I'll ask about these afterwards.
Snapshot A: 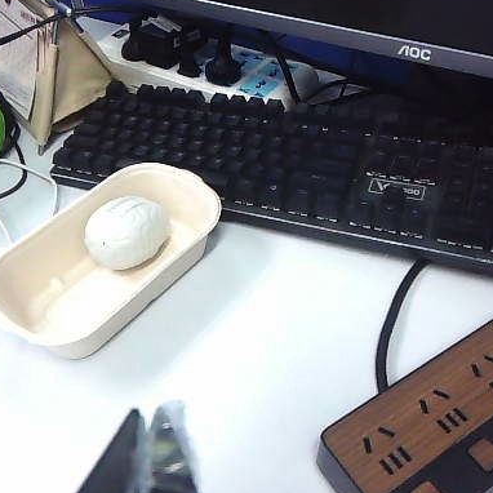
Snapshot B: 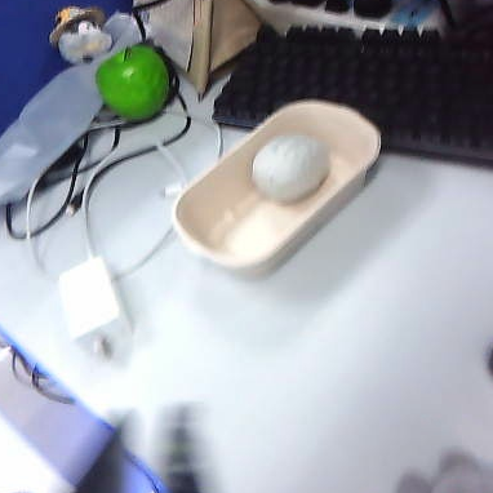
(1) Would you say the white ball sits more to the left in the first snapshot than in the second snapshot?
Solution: Yes.
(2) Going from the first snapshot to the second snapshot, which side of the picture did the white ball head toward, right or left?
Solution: Right.
